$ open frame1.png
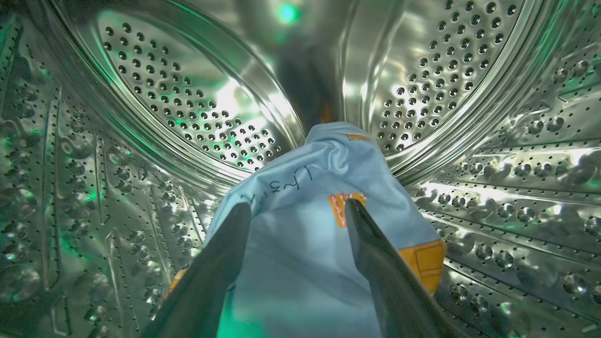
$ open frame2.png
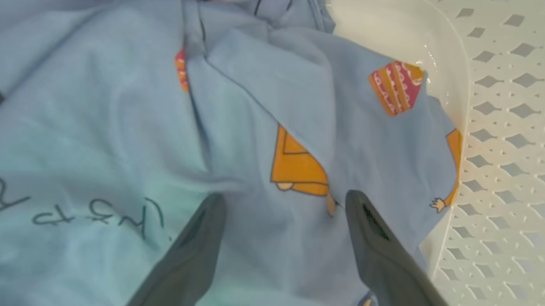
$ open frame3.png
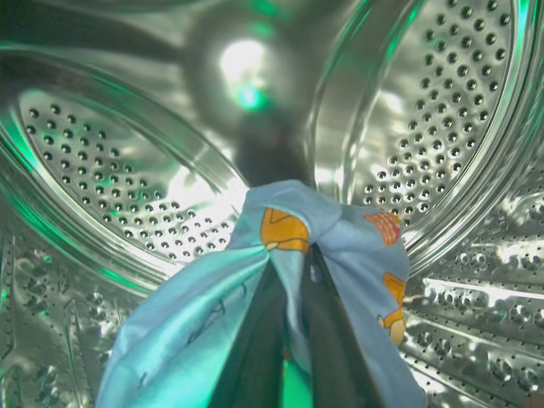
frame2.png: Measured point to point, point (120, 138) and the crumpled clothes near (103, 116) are 0.8 centimeters apart.
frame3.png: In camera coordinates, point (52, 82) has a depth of 25.9 centimeters.
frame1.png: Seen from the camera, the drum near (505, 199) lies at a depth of 23.1 centimeters.
